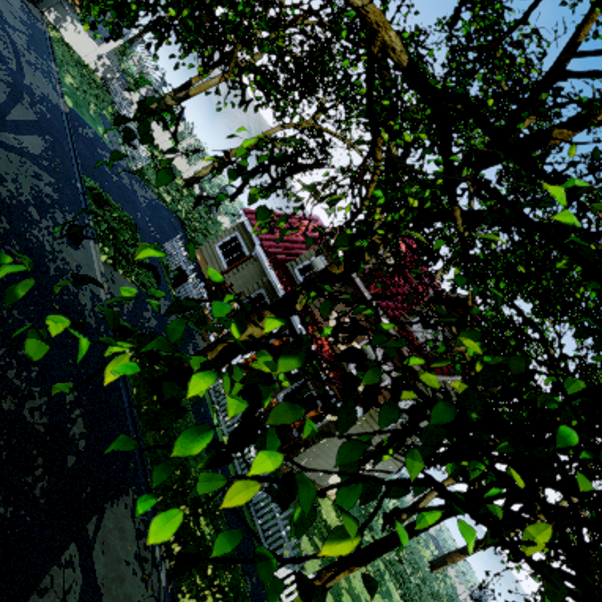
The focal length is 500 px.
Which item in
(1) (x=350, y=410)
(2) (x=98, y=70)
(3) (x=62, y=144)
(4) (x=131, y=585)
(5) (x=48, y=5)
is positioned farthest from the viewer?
(2) (x=98, y=70)

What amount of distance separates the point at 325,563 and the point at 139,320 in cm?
1036

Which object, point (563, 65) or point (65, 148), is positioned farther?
point (65, 148)

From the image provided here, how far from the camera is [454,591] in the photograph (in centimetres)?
4977

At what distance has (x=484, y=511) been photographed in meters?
2.66

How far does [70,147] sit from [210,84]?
15.7m

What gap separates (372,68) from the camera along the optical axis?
19.0 feet

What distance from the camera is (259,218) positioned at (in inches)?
135

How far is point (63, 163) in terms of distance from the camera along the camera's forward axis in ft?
54.8

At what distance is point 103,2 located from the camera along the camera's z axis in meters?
9.10

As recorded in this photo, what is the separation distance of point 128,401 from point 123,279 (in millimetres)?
4966

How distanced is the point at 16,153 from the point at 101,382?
23.0ft

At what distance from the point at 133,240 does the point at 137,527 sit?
1139 centimetres

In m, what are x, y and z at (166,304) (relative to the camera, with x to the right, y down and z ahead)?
(-4.61, 0.06, 17.79)

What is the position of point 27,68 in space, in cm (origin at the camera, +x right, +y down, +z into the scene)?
(-1005, -866, 1878)

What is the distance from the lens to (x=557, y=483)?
2223 mm

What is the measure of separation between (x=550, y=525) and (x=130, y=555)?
8.52m

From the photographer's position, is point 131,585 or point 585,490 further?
point 131,585

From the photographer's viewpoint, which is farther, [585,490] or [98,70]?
[98,70]

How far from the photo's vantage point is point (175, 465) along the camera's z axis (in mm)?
2265

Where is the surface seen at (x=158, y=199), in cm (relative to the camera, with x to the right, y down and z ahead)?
(-716, -526, 2579)

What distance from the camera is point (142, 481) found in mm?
10601

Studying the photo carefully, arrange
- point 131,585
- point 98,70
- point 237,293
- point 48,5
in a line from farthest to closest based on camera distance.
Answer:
point 98,70
point 48,5
point 237,293
point 131,585
